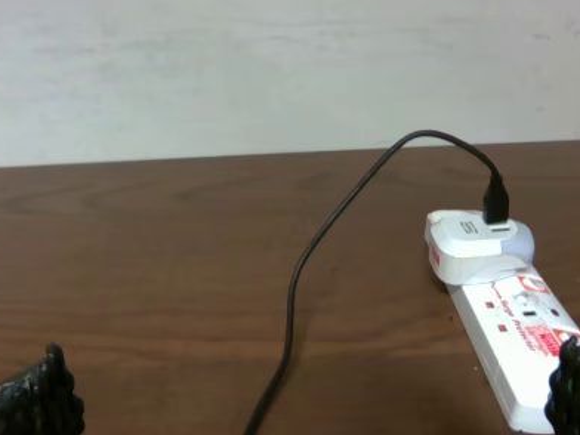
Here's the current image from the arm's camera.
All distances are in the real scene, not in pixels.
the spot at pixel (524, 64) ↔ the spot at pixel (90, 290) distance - 527 millimeters
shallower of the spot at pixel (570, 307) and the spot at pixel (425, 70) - the spot at pixel (570, 307)
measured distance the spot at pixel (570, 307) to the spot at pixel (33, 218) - 509 millimeters
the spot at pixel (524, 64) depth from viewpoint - 559 millimeters
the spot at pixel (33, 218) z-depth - 513 millimeters
